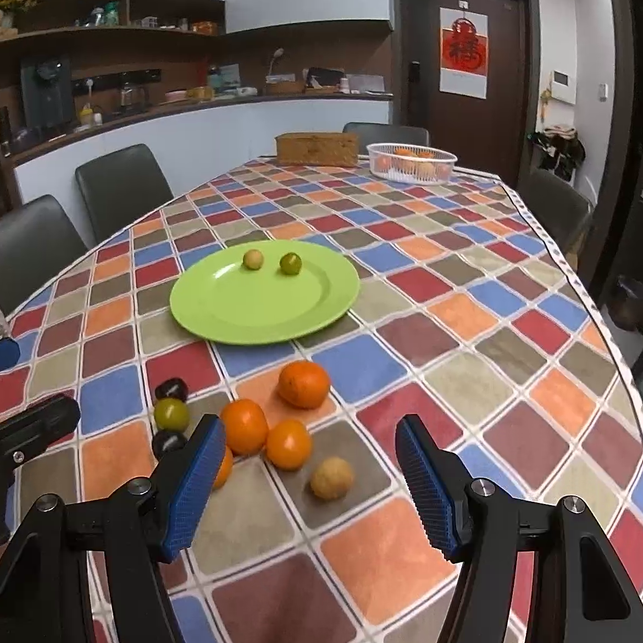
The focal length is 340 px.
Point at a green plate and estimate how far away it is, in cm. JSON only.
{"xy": [217, 317], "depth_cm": 35.7}
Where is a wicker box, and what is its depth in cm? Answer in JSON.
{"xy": [316, 148], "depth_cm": 93.8}
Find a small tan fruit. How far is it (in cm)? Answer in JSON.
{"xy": [253, 260], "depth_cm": 42.9}
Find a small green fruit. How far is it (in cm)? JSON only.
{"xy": [290, 264], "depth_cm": 41.4}
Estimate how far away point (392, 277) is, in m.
0.427
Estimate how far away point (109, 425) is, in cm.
25.2
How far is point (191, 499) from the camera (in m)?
0.081
